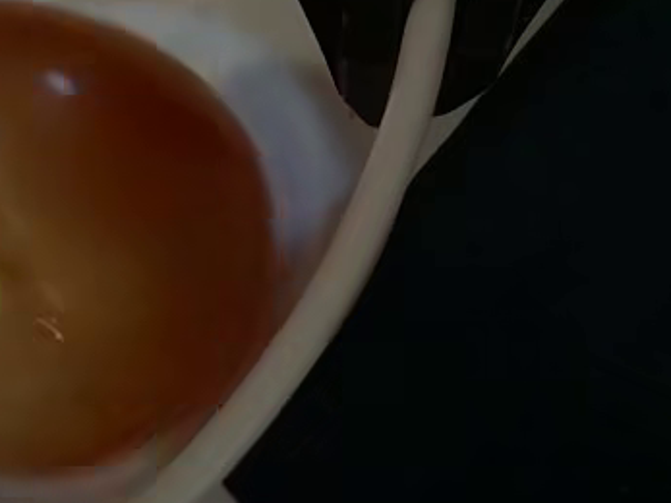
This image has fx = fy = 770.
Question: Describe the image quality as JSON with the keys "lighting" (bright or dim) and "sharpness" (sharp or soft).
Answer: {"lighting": "dim", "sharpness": "soft"}

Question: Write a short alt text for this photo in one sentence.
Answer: A close-up of a round amber-brown shape beside a curved pale rim, with black gripper tips at the top and a dark area on the right.

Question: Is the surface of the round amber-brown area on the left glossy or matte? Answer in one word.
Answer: Glossy

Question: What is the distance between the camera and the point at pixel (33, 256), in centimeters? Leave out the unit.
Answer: 9.8

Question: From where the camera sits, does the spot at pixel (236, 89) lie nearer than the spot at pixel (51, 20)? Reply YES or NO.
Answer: NO

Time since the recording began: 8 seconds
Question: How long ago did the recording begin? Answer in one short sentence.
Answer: The recording began 8 seconds ago.

